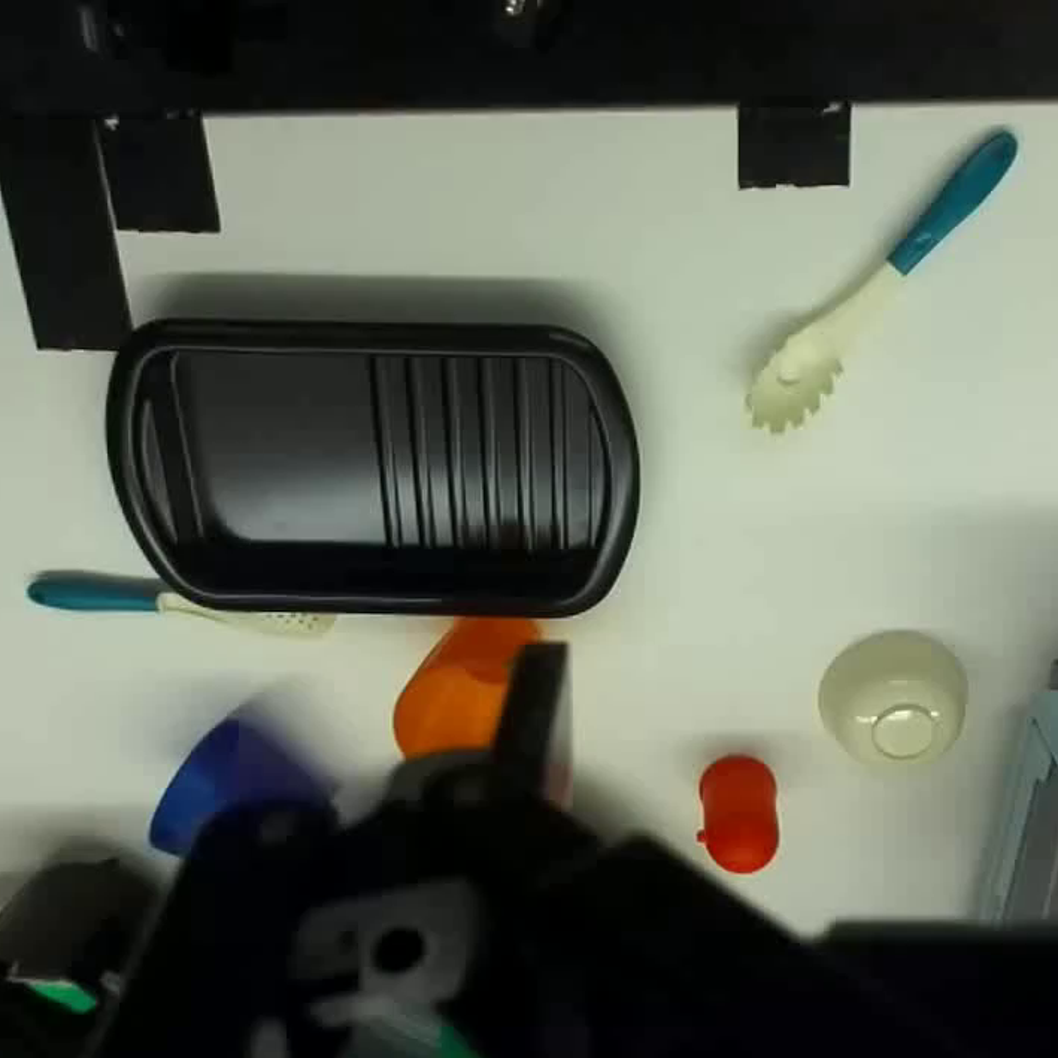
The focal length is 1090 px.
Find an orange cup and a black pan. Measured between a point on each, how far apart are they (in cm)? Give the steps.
Orange cup: at (454, 694), depth ≈ 52.8 cm
Black pan: at (306, 449), depth ≈ 55.4 cm
Difference in the image plane ≈ 14.4 cm
Depth difference = 55.4 − 52.8 = 2.6 cm
Total distance = √(difference in the image plane² + depth difference²) = √(14.4² + 2.6²) = 14.6 cm
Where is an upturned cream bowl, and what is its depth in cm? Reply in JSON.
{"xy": [894, 694], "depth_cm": 57.6}
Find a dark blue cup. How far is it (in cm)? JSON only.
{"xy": [232, 779], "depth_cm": 59.6}
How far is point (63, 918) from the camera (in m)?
0.620
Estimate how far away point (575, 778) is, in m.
0.648
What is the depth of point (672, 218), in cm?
50.1
